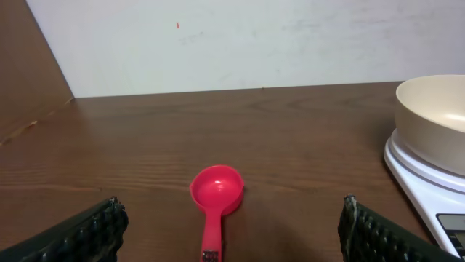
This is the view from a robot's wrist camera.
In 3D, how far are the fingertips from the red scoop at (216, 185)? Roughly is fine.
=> Something like 22 cm.
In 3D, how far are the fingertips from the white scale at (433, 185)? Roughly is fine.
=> Something like 28 cm.
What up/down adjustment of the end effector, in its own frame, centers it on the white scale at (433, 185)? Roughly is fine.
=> Shift 10 cm down.
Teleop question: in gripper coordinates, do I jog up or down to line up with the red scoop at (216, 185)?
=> Shift down.
